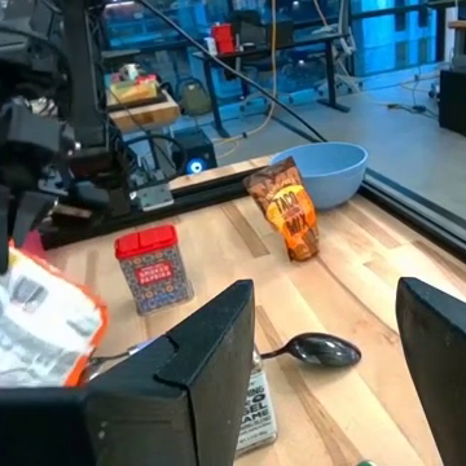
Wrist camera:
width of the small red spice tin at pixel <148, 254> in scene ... 59 mm
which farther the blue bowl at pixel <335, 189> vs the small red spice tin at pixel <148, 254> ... the blue bowl
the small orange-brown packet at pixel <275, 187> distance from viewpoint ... 510 mm
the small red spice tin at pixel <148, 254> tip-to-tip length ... 88 mm
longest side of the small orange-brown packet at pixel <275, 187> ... 122 mm
